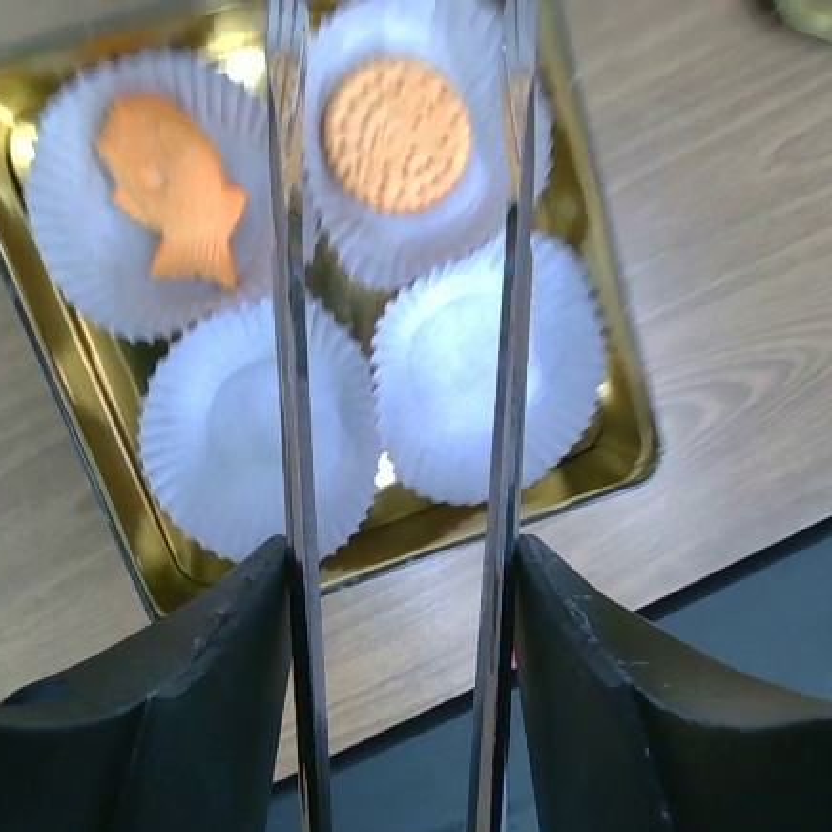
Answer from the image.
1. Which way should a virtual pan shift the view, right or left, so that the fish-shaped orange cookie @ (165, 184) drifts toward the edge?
right
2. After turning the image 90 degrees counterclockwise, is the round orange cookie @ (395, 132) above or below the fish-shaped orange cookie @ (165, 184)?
above
